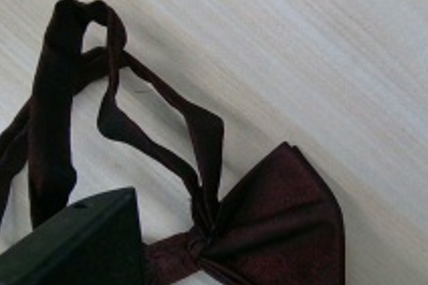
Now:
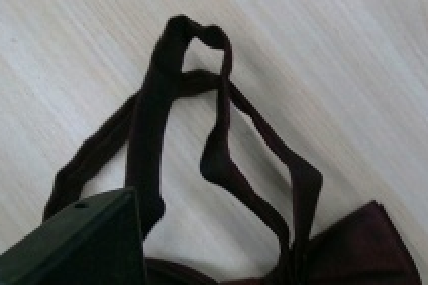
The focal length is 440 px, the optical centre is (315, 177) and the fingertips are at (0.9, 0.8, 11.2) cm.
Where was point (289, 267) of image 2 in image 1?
[201, 210]
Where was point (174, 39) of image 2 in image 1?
[66, 21]
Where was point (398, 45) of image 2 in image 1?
out of view
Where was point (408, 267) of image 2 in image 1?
[326, 197]
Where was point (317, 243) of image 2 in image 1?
[236, 190]
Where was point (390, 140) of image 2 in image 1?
[295, 85]
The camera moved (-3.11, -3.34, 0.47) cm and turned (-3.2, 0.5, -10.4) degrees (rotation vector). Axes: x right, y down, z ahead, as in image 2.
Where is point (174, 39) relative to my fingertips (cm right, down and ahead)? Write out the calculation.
In image 1: (66, 21)
Lens distortion: small
Without the rotation = (66, 21) rotated by (3.2, -0.5, 10.4) degrees = (90, -52)
Shift in y = -52 - 39 = -91 px
Pixels from centre = -52 - 177 = -229 px
Depth = (focal length * move down - pixels from centre * move ahead) / shift = (440 * (-3.34) - (-229) * 0.47) / (-91) = (-1469.6 - (-107.63)) / (-91) = -1361.97 / (-91) = 15.0 cm
Right of the camera = (x - centre x) * depth / focal length = (174 - 315) * 15.0 / 440 = -4.8 cm
Down from the camera = (y - centre y) * depth / focal length = (39 - 177) * 15.0 / 440 = -4.7 cm
From the fingertips = (right, down, depth) - fingertips = (-4.8, -4.7, 15.0) - (0.9, 0.8, 11.2) = (-5.7, -5.5, 3.8) cm
Between the fingers? no
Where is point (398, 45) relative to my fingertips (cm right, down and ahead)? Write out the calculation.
In image 1: out of view, so can't triangulate
Estimated depth ~ 17.1 cm
Right of the camera = (x - centre x) * depth / focal length = (398 - 315) * 17.1 / 440 = 3.2 cm
Down from the camera = (y - centre y) * depth / focal length = (45 - 177) * 17.1 / 440 = -5.1 cm
From the fingertips = (right, down, depth) - fingertips = (3.2, -5.1, 17.1) - (0.9, 0.8, 11.2) = (2.3, -5.9, 5.9) cm
Between the fingers? no
